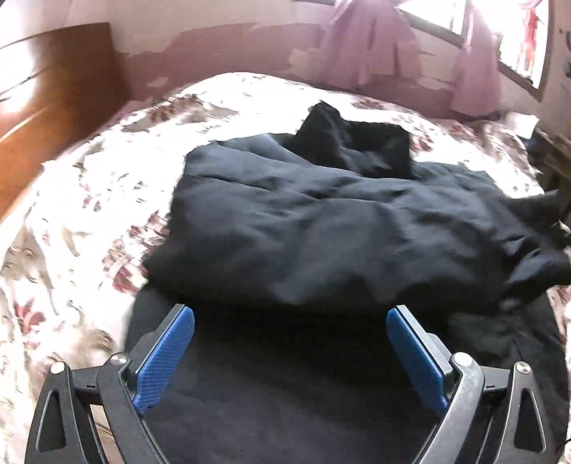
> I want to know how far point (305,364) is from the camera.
16.1 cm.
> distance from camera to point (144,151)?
54.3 cm.
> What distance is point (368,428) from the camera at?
12.7 cm.
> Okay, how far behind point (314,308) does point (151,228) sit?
13.9 cm.
